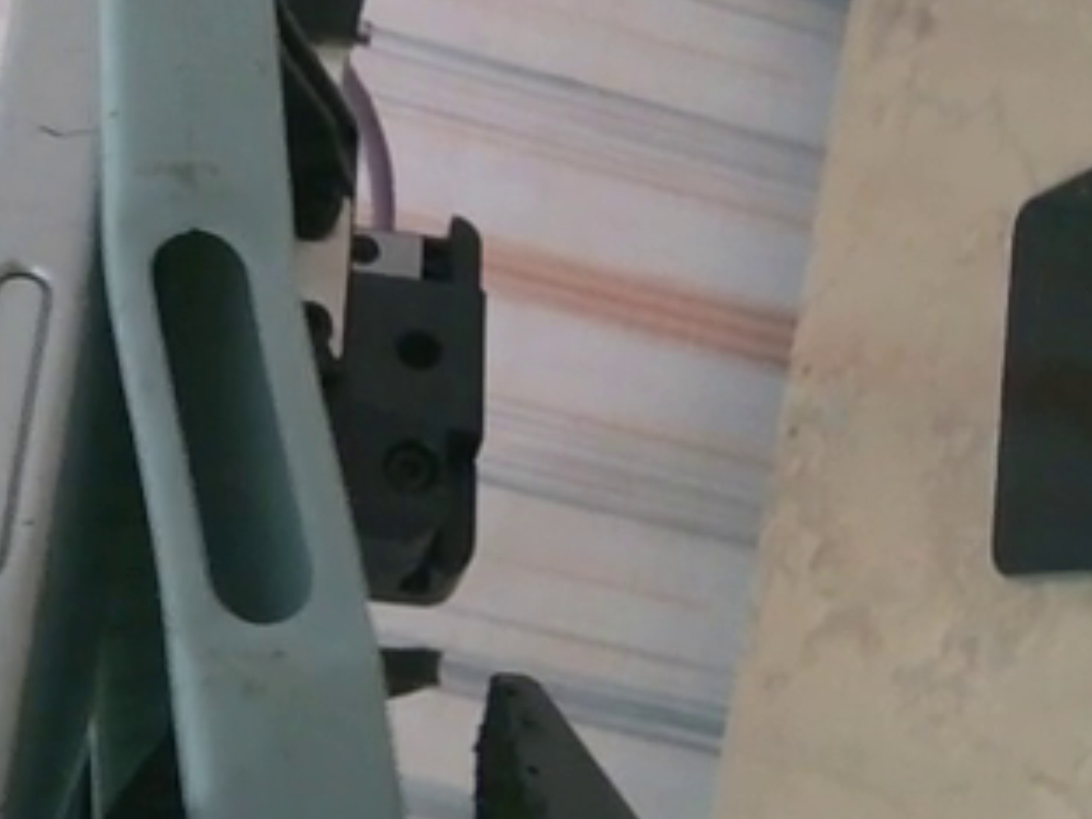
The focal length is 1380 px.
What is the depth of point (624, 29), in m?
0.818
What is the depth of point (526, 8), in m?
0.812
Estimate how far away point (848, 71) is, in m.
0.756
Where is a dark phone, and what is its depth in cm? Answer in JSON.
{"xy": [1058, 467], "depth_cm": 47.6}
